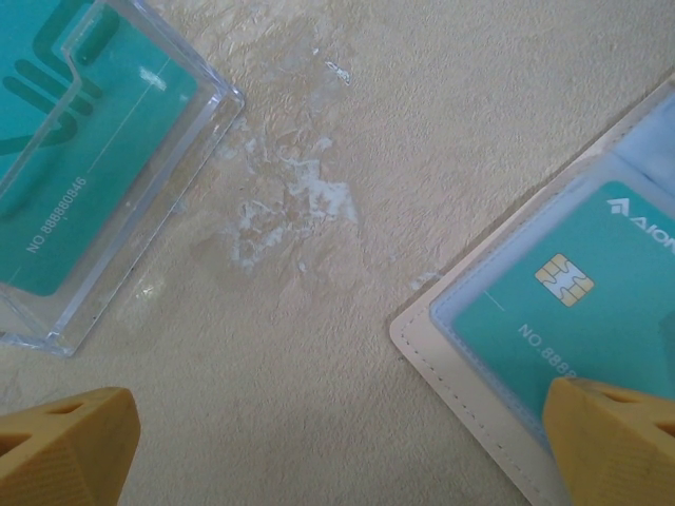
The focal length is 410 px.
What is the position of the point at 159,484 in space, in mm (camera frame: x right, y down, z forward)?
(-51, 69, 119)

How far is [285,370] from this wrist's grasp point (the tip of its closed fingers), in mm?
28

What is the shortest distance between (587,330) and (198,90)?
133 mm

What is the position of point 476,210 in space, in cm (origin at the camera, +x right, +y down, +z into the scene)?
(4.0, -1.1, 11.6)

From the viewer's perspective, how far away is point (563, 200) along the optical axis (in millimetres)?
108

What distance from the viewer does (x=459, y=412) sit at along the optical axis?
10.4 centimetres

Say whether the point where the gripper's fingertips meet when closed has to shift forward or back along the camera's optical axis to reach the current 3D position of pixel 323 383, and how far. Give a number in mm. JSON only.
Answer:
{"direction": "forward", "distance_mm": 21}

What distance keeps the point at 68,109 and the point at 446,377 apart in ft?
0.429

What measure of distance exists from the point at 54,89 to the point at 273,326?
0.092 m

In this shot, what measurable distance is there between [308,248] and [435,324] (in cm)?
4.3

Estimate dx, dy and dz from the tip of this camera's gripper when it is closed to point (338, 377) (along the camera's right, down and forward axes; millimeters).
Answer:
(1, 1, 21)

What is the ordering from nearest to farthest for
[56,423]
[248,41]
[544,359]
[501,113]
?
1. [56,423]
2. [544,359]
3. [501,113]
4. [248,41]

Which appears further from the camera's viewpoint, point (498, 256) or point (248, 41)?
point (248, 41)

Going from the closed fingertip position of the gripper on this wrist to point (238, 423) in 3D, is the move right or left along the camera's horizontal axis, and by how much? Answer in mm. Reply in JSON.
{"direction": "left", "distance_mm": 28}

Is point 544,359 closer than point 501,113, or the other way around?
point 544,359

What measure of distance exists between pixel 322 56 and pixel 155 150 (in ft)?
0.210

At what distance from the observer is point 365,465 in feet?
0.354

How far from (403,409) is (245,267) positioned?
62 mm

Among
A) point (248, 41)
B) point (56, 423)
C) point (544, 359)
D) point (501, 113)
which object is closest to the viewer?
point (56, 423)

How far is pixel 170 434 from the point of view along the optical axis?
12.2cm

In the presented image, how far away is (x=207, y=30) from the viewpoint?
0.499 feet

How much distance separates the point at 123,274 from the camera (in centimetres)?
13.6

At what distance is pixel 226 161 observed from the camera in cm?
13.7

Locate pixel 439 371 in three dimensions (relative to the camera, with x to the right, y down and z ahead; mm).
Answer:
(28, 32, 107)

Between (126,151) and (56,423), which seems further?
(126,151)

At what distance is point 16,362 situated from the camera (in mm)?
139

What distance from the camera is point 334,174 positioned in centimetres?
12.8
